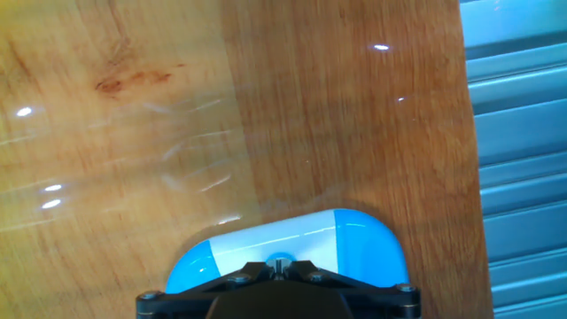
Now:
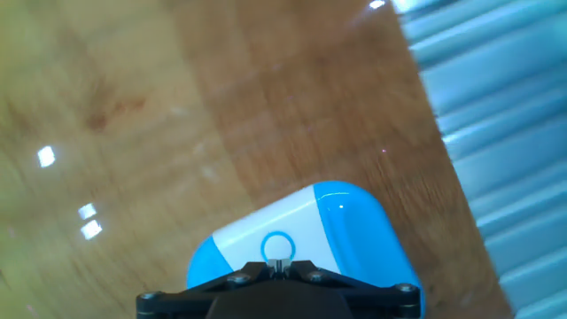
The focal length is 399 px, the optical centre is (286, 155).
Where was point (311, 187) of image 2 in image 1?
[331, 212]
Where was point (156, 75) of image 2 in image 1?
[189, 50]
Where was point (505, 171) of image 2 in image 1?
[534, 239]
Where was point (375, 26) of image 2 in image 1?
[439, 54]
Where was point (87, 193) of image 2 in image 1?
[78, 163]
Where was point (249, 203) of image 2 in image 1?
[257, 214]
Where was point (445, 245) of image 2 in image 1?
[455, 304]
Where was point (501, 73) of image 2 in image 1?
[555, 136]
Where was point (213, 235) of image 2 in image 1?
[210, 240]
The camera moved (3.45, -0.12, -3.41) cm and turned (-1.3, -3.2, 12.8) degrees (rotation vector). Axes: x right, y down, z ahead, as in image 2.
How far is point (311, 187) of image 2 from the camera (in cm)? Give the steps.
Match in image 1: (331, 212)
Lens distortion: small
Without the rotation = (331, 212) rotated by (1.3, 3.2, -12.8) degrees = (364, 189)
Shift in x = 364 - 311 = 53 px
Pixels from centre = 364 - 286 = 78 px
Depth = (focal length · move right - pixels from centre · move ahead) / shift = (399 · 3.45 - 78 · (-3.41)) / 53 = (1376.55 - (-265.98)) / 53 = 1642.53 / 53 = 31.0 cm
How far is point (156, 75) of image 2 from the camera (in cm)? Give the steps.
Match in image 1: (189, 50)
Lens distortion: small
Without the rotation = (189, 50) rotated by (1.3, 3.2, -12.8) degrees = (190, 63)
Shift in x = 190 - 156 = 34 px
Pixels from centre = 190 - 286 = -96 px
Depth = (focal length · move right - pixels from centre · move ahead) / shift = (399 · 3.45 - (-96) · (-3.41)) / 34 = (1376.55 - 327.36) / 34 = 1049.19 / 34 = 30.9 cm
